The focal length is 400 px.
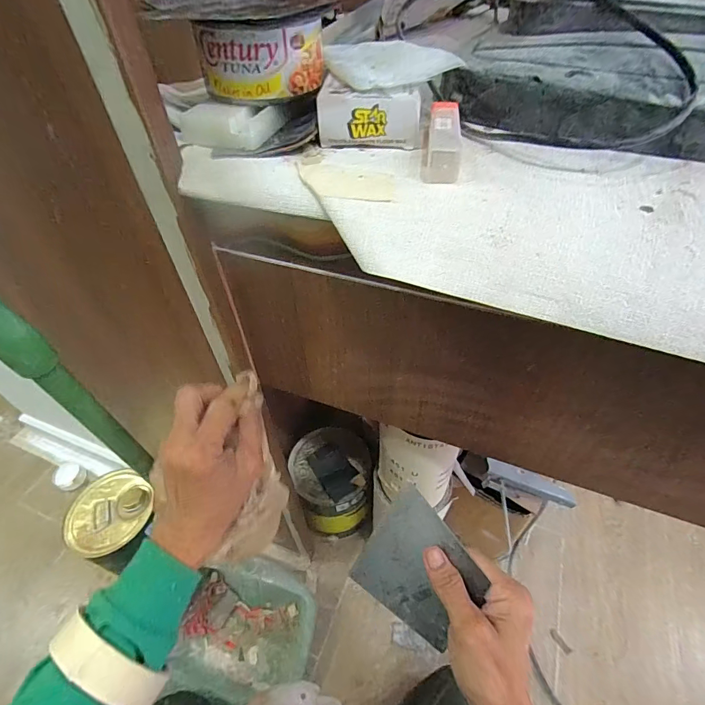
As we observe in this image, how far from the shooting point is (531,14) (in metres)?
0.268

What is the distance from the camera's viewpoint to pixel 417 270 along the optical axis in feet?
0.674

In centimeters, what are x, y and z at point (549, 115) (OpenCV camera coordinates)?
(12.3, -14.8, 24.9)

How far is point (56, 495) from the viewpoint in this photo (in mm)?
960

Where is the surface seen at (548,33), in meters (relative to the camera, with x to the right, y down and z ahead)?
(0.131, -0.213, 0.267)

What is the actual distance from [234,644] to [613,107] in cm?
94.0

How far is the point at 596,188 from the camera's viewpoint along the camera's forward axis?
0.688ft

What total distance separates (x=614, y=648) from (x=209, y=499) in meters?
0.846

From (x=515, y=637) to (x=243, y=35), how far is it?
0.431 m

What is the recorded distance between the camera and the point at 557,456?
0.329 m

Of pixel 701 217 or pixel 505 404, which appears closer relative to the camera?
pixel 701 217

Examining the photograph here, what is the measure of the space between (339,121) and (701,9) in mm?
222

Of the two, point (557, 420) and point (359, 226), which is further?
point (557, 420)

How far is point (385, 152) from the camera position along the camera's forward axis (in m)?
0.250

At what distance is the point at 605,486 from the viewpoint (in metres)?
0.329

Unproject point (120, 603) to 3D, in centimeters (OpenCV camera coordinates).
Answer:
(-16.7, 18.1, 28.7)

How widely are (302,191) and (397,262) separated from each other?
0.075 m

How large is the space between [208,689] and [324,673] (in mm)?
207

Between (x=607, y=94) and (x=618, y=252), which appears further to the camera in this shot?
(x=607, y=94)

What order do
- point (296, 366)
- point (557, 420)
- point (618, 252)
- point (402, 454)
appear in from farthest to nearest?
point (402, 454)
point (296, 366)
point (557, 420)
point (618, 252)

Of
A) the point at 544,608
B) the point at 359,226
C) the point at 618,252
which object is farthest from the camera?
the point at 544,608

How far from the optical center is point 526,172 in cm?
22.2

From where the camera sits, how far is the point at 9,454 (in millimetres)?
1055
